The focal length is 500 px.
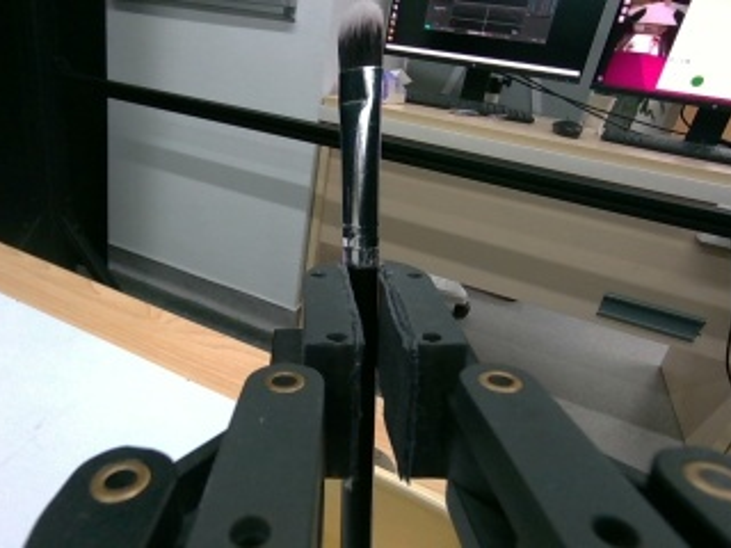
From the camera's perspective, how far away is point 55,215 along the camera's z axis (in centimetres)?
138.5

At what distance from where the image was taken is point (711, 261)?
3.770 ft

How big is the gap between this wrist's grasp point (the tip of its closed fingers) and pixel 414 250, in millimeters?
1322

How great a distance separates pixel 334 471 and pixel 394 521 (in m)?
0.131

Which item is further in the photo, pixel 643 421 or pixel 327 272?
pixel 643 421

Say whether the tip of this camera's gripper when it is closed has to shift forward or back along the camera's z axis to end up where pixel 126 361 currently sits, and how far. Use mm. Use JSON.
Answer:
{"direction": "forward", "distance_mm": 272}

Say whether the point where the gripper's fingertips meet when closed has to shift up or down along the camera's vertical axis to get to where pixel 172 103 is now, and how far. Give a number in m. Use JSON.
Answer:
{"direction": "up", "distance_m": 0.409}

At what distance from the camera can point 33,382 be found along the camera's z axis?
0.342 metres

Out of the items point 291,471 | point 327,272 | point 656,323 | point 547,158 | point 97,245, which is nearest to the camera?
point 291,471

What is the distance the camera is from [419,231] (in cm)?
139.2

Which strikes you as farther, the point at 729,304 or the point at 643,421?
the point at 643,421

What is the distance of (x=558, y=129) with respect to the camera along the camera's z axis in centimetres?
127.4

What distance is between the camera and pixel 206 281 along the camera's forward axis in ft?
5.507

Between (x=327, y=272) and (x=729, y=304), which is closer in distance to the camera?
(x=327, y=272)

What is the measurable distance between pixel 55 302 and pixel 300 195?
101.2 cm

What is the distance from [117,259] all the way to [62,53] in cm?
75.6

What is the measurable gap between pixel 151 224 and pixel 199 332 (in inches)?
54.18

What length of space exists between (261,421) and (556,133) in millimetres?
1363

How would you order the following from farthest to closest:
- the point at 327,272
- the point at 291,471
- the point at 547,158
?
the point at 547,158, the point at 327,272, the point at 291,471

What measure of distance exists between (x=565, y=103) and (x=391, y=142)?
1029 millimetres

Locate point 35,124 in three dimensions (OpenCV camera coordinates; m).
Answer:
(-0.891, -0.406, 1.257)

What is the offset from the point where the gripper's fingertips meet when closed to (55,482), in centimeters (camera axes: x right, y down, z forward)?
(-17.9, 11.6, 16.1)

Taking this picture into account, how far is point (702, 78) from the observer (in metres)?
1.345

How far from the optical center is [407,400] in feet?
0.255

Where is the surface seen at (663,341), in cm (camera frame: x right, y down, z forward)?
(71.0, 16.2, 125.5)

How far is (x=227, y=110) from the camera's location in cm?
108.7

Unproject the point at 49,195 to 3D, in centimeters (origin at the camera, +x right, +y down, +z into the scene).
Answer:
(-91.2, -22.8, 134.8)
